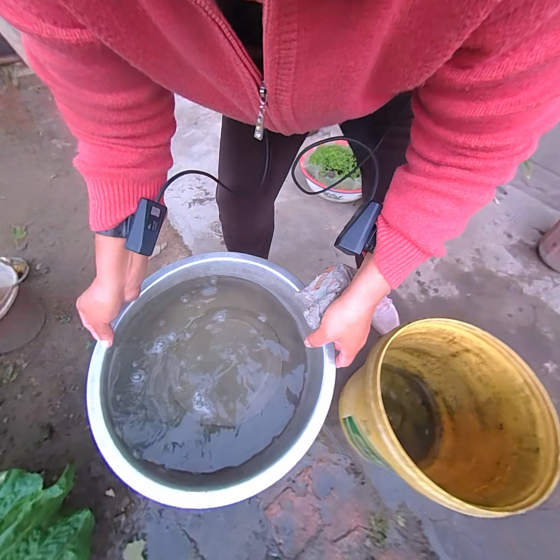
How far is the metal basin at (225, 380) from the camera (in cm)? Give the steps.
Edges: (214, 251), (214, 508)
Real size ~ 43.5 cm
Size in the image = 508 - 251 = 257 px
Focal length ~ 250 px
Distance = focal length * real size / size in the image = 250 * 43.5 / 257 = 42.3 cm
